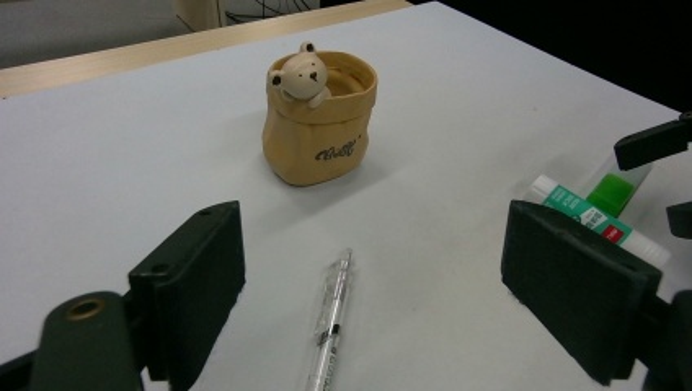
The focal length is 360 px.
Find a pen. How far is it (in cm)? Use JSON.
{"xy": [337, 281], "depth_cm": 21.9}
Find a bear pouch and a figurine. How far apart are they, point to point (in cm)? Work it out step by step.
Bear pouch: pixel (314, 136), depth ≈ 24.3 cm
Figurine: pixel (299, 79), depth ≈ 20.7 cm
Gap in the image plane ≈ 2.8 cm
Depth gap = 24.3 - 20.7 = 3.6 cm
Distance = sqrt(gap in the image plane^2 + depth gap^2) = sqrt(2.8^2 + 3.6^2) = 4.6 cm
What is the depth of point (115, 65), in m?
0.397
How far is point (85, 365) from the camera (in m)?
0.049
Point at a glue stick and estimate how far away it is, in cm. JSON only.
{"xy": [549, 194], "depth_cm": 27.2}
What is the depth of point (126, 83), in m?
0.345
